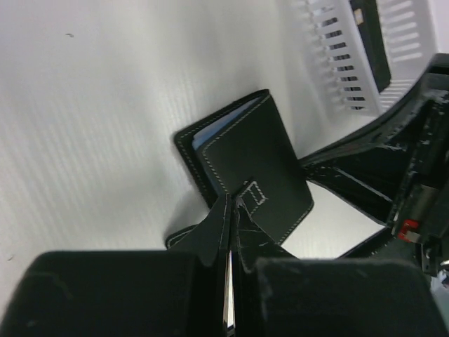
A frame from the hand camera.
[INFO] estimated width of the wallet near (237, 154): 7.8 cm
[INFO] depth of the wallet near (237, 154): 18.5 cm
